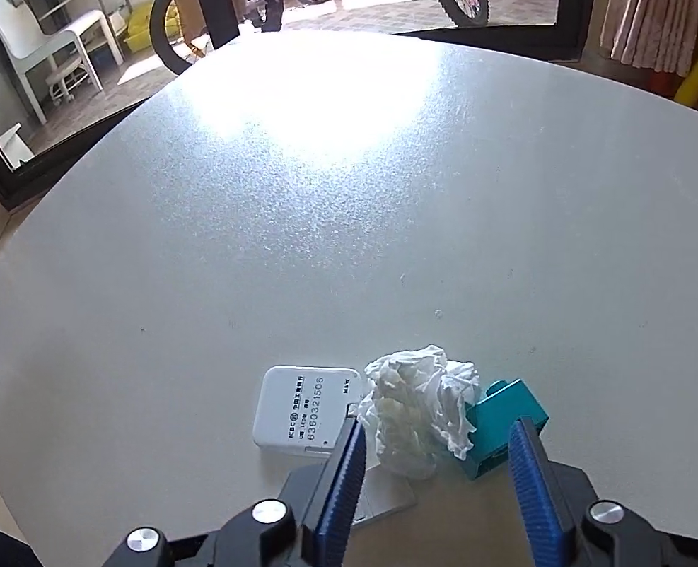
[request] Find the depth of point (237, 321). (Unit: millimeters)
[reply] It's 229 millimeters away.
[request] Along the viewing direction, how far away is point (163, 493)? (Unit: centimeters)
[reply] Around 17.9 centimeters.
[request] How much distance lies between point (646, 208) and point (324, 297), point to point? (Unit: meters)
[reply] About 0.200 meters.
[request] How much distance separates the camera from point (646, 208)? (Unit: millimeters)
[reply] The depth is 220 millimeters.
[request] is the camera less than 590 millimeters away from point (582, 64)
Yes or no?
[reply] no
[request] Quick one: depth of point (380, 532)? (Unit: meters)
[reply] Point (380, 532) sits about 0.151 meters away.
